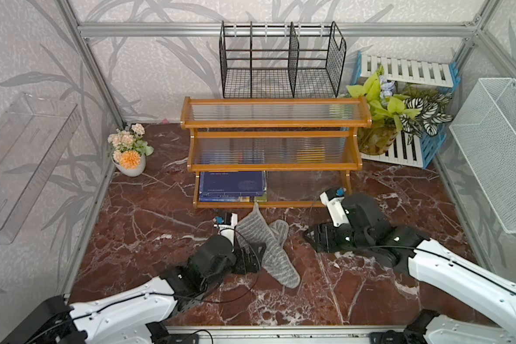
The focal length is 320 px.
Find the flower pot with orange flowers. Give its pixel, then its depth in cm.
(129, 151), 99.3 cm
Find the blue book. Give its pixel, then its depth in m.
(251, 187), 0.995 m
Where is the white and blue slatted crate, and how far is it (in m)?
(443, 78), 0.975 m
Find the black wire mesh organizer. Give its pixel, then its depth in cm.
(258, 61), 107.3 cm
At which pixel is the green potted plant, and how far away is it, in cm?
(393, 112), 92.7 cm
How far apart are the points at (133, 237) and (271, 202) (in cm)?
42.4
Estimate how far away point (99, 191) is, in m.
1.092
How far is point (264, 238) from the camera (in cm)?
89.5
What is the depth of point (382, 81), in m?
0.937
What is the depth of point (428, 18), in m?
0.959
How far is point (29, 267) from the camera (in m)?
0.795
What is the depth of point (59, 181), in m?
0.917
